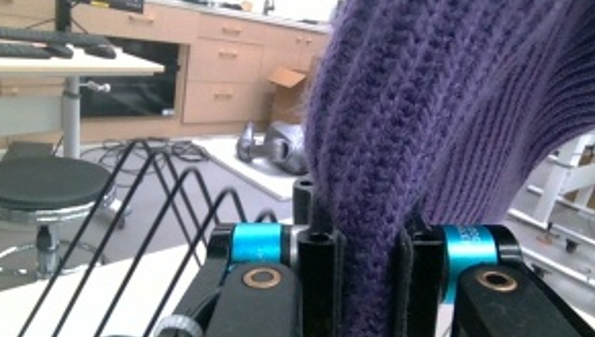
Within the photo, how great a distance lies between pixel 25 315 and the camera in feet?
1.196

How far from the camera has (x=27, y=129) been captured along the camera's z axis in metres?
1.789

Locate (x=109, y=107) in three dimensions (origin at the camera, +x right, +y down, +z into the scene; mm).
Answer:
(-1107, -359, 2657)

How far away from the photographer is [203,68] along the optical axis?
293.7cm

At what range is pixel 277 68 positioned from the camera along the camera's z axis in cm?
336.8

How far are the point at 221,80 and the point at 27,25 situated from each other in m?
1.172

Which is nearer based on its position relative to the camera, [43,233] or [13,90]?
[43,233]

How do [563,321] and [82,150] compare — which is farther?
[82,150]

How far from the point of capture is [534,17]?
0.276 ft

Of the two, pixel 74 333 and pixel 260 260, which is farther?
pixel 74 333

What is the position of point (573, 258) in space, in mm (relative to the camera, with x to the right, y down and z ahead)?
(1459, 476, 2275)

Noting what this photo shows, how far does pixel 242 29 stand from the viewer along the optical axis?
305.4cm

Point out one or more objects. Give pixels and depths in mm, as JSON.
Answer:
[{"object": "knit", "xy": [367, 291], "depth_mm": 89}]

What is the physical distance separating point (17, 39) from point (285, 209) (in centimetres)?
133.4

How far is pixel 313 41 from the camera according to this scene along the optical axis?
3521 millimetres

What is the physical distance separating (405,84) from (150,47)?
9.390 ft

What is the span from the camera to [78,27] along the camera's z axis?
90.83 inches

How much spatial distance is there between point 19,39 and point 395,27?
70.77 inches
